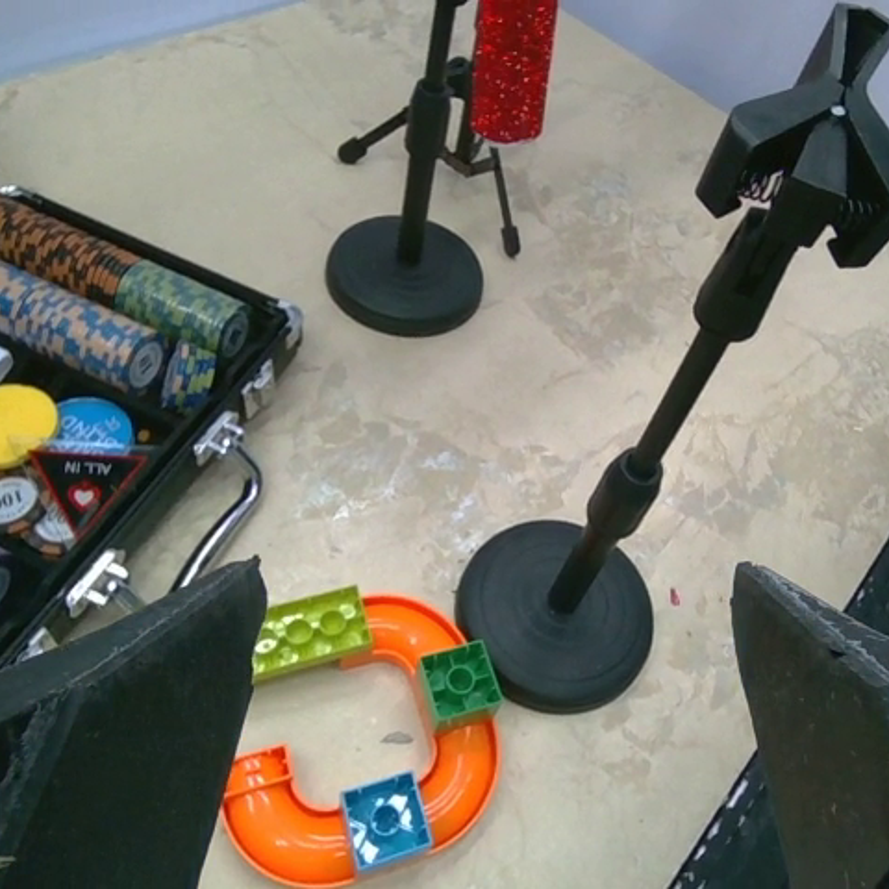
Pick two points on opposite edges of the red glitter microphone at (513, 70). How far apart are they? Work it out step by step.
True size ~ 3.8 cm
Edges: (472, 66), (547, 74)
Size in the image = sqrt((547 - 472)**2 + (74 - 66)**2) = 75 px
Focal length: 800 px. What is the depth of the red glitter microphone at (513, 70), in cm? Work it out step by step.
Distance from the camera = focal length * true size / size in the image = 800 * 3.8 / 75 = 40.5 cm
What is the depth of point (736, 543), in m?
0.50
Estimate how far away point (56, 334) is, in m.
0.42
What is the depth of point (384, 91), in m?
0.70
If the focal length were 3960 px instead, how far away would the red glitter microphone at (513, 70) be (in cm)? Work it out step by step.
Distance from the camera = focal length * true size / size in the image = 3960 * 3.8 / 75 = 200.6 cm
